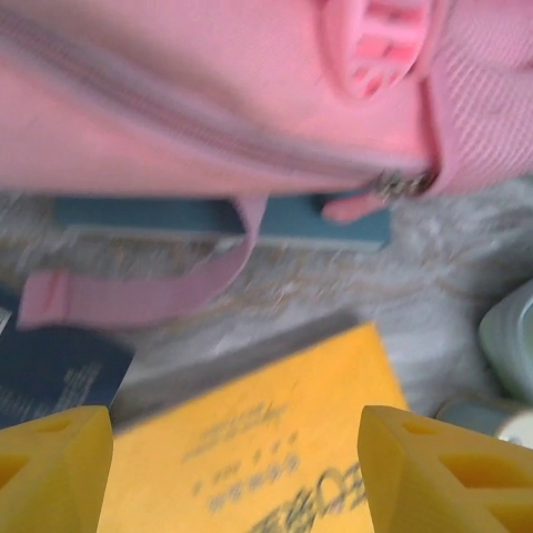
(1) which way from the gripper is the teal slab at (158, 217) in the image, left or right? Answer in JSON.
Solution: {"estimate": "left"}
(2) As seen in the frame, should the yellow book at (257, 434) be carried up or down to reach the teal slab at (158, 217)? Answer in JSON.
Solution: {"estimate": "up"}
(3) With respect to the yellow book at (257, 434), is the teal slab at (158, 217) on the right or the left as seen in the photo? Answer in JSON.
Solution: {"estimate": "left"}
